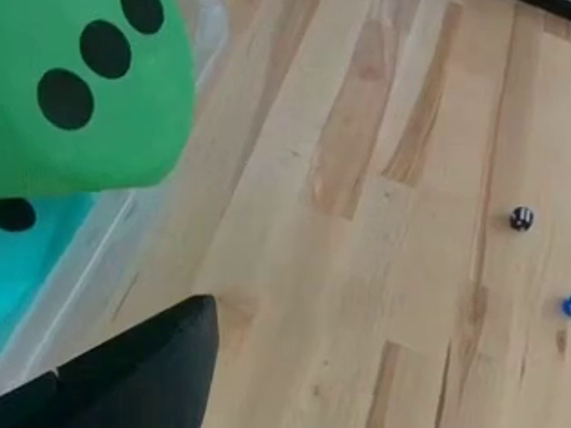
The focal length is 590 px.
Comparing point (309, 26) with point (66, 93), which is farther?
point (309, 26)

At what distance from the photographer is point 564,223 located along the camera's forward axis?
1.508 feet

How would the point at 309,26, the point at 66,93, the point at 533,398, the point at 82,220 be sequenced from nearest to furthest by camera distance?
1. the point at 66,93
2. the point at 82,220
3. the point at 533,398
4. the point at 309,26

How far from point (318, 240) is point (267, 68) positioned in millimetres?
160

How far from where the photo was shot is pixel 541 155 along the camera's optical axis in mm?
493

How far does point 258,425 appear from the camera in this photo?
1.151 feet

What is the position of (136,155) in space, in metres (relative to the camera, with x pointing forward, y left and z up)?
(0.187, 0.044, 0.018)

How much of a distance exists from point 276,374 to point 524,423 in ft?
0.551

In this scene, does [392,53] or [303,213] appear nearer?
[303,213]

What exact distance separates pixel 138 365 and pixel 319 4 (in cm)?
51.2

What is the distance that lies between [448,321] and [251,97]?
230 mm

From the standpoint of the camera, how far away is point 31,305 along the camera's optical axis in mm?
223

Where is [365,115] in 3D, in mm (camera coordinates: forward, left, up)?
(484, -67, 81)

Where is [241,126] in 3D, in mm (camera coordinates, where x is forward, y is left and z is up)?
(459, 31, 67)

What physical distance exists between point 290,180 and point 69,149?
0.904 feet

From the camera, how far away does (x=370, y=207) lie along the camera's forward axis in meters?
0.439

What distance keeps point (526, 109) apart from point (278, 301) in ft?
0.985

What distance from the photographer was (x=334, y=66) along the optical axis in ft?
1.659

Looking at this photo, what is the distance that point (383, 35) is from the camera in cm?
53.6

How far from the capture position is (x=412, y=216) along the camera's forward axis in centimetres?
44.1

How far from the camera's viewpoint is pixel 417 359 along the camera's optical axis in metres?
0.385

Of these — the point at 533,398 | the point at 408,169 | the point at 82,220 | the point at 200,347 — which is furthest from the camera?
the point at 408,169

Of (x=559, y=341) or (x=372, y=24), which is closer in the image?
(x=559, y=341)
